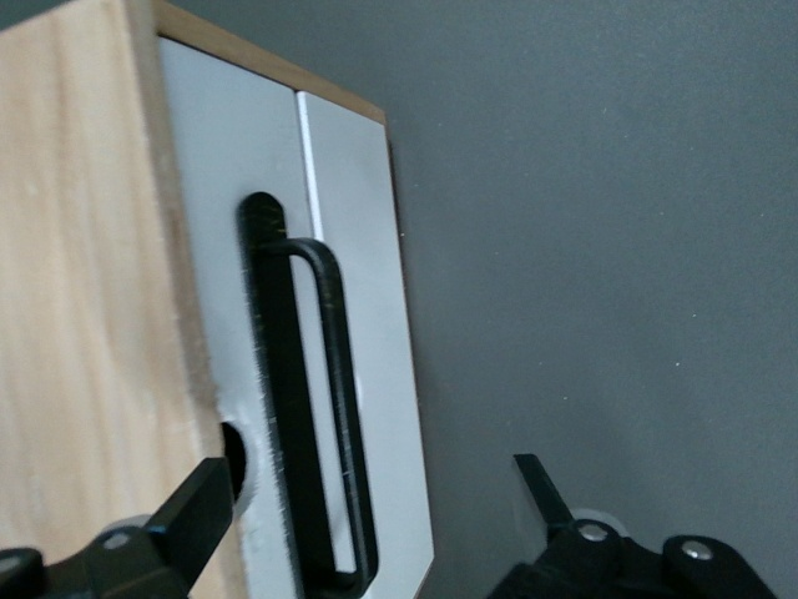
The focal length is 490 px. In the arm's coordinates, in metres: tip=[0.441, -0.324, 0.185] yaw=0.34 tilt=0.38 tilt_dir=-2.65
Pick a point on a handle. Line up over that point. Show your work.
Handle: at (262, 219)
Spot straight below the gripper: (490, 352)
Gap right in the image ≈ -0.066 m
Gap up in the image ≈ 0.092 m
Image right, in the arm's axes = (cos(yaw), sin(yaw)) = (cos(0.34), sin(0.34)) = (0.943, 0.333)
Image up, in the arm's axes = (-sin(yaw), cos(yaw)) = (-0.333, 0.943)
Move = gap right × image right + gap up × image up = -0.066 × (0.943, 0.333) + 0.092 × (-0.333, 0.943) = (-0.093, 0.065) m
Goal = tip + move = (0.441, -0.324) + (-0.093, 0.065) = (0.348, -0.259) m
Length of the move = √((-0.093)² + 0.065²) = 0.113 m
Lined up before moving (within 0.02 m)? 0.113 ≥ 0.02, so no
